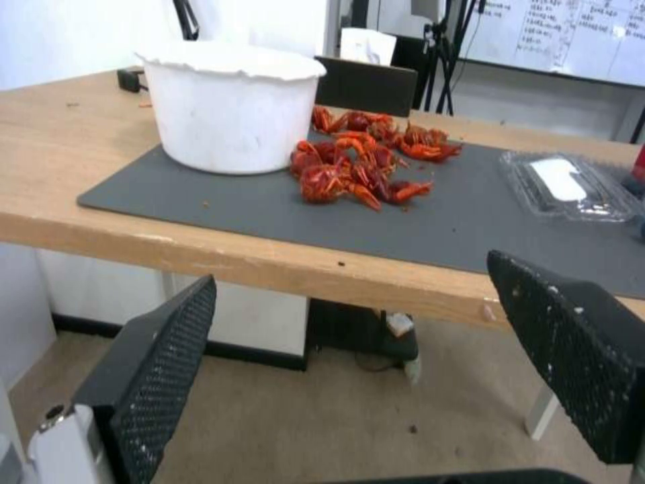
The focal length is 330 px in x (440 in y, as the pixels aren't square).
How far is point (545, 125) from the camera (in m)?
2.824
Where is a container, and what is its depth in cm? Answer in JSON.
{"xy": [234, 105], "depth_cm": 33.2}
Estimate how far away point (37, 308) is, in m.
1.066
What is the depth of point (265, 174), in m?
0.383
